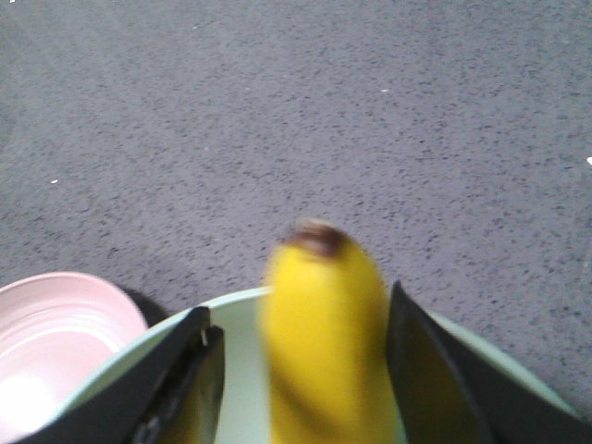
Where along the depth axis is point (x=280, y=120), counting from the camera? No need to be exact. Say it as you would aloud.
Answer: thirty-eight centimetres
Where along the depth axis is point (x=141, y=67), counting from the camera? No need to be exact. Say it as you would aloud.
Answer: forty-nine centimetres
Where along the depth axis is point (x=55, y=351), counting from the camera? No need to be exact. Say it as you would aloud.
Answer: twenty-nine centimetres
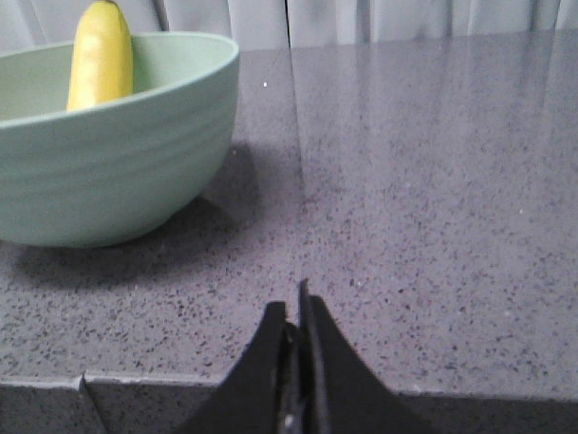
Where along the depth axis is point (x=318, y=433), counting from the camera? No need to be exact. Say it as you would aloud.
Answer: seven centimetres
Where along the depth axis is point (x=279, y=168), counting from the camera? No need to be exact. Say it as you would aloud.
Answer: thirty-six centimetres
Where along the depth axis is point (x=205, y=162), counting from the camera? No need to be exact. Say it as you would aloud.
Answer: twenty-six centimetres
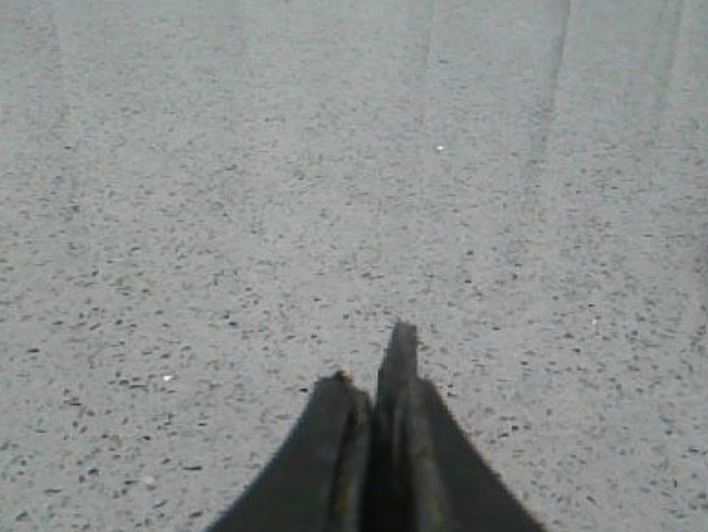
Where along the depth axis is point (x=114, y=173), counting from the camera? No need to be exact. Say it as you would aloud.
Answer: thirty-six centimetres
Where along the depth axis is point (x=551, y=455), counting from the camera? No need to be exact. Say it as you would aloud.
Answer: twenty-two centimetres
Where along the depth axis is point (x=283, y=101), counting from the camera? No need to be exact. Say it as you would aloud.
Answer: forty-four centimetres
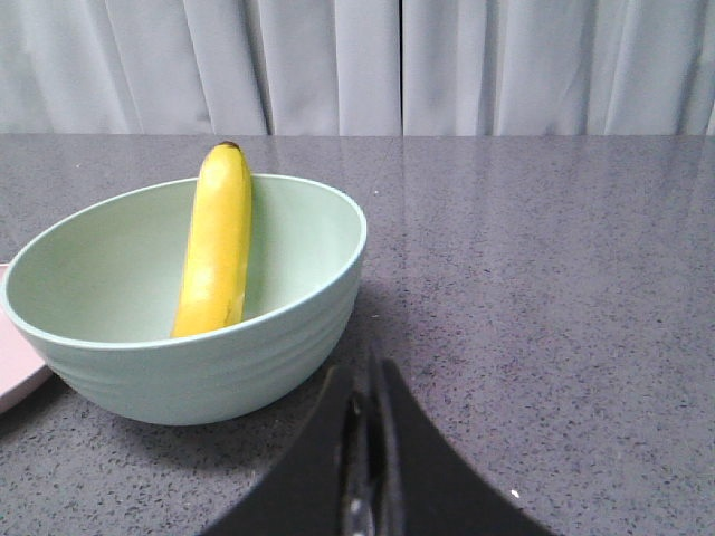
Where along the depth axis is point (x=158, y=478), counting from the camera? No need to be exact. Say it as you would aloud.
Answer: twenty-nine centimetres
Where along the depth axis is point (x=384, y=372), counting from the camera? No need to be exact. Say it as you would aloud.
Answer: eleven centimetres
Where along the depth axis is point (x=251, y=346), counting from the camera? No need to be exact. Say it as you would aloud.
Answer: twenty-five centimetres
